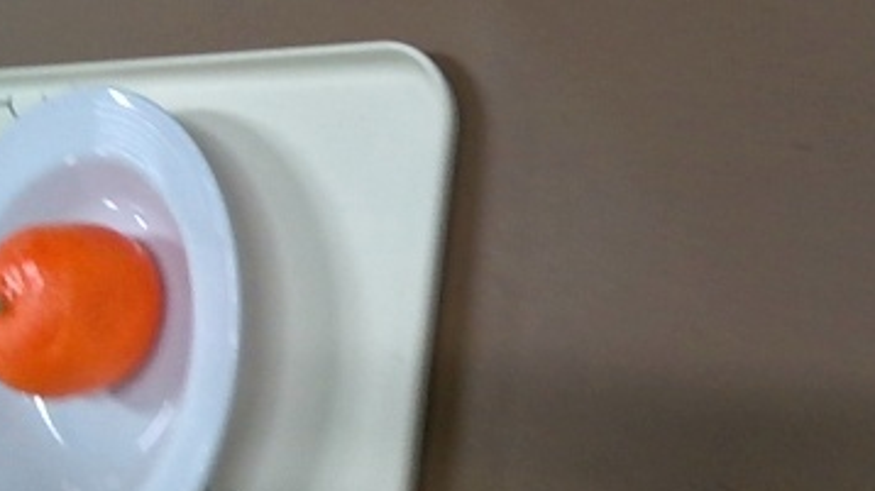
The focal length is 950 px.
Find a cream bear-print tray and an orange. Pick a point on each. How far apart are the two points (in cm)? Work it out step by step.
Cream bear-print tray: pixel (343, 221), depth ≈ 37.1 cm
Orange: pixel (69, 309), depth ≈ 36.5 cm
Difference across the image ≈ 11.1 cm
Depth difference = 37.1 − 36.5 = 0.6 cm
Distance = √(difference across the image² + depth difference²) = √(11.1² + 0.6²) = 11.1 cm
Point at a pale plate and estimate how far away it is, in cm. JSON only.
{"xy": [199, 247], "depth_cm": 38.9}
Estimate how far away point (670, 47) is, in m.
0.318
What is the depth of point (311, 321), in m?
0.371
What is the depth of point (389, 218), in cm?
35.9
